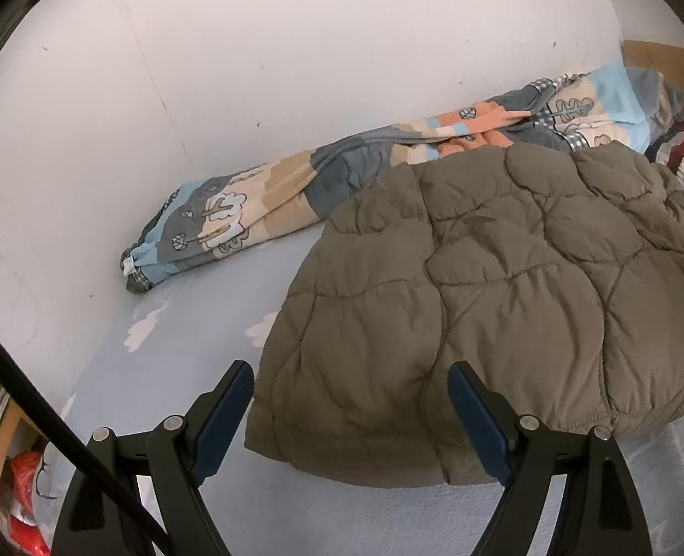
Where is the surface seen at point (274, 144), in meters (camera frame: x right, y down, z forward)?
(-0.250, -0.497, 0.948)

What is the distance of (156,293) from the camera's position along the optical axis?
63.5 centimetres

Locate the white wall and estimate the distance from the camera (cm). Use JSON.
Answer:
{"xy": [214, 72], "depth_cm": 78.2}

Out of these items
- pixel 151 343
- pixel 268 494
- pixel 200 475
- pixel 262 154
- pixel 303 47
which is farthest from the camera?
pixel 262 154

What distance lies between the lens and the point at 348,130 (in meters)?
0.890

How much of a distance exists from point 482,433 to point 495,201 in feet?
0.610

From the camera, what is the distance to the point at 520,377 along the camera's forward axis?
112 mm

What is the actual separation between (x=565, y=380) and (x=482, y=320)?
0.058 meters

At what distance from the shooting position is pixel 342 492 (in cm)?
16.2

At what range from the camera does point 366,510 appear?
146 millimetres

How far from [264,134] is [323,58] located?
1.170 ft

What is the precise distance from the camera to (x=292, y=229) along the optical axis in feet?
1.910

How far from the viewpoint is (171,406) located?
293 millimetres

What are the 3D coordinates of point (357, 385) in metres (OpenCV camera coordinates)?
(0.008, 0.058, 0.146)

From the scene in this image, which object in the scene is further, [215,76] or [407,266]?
[215,76]

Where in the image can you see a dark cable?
[67, 431]

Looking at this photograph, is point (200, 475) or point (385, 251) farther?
point (385, 251)

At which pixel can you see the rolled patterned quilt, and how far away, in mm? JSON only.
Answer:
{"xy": [270, 195], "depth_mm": 556}

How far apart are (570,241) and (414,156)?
389mm

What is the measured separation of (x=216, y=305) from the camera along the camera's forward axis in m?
0.462
